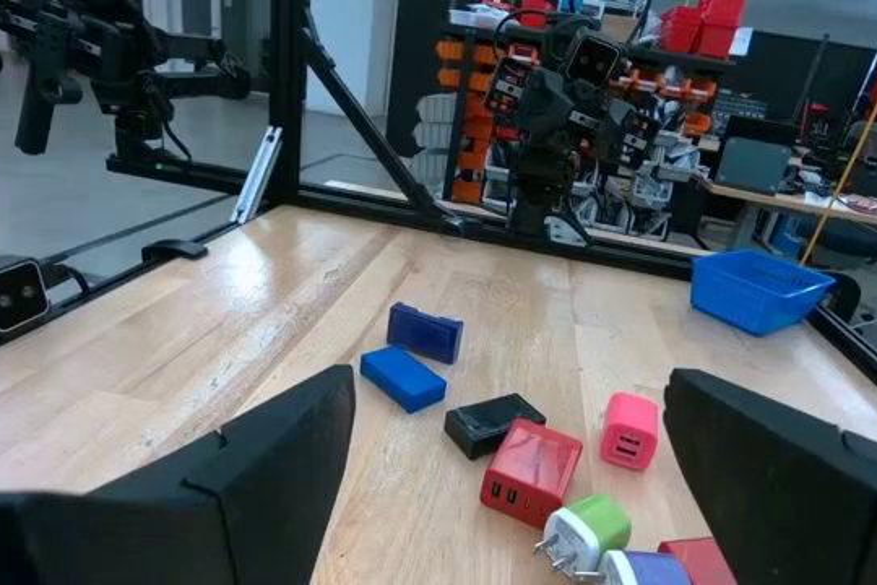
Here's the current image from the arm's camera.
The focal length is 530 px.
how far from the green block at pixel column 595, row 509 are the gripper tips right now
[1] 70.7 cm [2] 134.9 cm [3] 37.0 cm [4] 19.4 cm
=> 4
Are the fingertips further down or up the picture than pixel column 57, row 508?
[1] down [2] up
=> 2
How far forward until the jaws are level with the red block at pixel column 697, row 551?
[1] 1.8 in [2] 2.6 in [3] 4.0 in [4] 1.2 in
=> 3
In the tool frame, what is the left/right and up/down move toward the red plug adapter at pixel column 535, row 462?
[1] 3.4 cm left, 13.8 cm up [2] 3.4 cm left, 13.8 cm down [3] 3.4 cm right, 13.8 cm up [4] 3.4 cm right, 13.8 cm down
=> 4
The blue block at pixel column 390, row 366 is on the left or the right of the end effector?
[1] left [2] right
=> 1
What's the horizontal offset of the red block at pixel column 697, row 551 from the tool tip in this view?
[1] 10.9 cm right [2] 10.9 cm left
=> 1
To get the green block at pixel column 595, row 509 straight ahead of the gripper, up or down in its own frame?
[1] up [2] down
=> 2
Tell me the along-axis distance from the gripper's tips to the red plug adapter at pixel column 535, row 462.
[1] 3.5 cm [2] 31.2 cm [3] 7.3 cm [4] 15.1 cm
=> 4
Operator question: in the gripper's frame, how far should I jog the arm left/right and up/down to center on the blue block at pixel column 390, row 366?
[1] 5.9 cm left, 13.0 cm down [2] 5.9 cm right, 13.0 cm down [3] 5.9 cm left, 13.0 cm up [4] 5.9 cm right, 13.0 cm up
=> 1
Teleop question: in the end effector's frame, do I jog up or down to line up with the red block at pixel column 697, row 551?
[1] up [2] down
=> 2
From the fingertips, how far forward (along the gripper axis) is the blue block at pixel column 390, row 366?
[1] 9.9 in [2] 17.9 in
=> 1
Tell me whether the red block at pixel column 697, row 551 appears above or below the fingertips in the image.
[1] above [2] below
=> 2
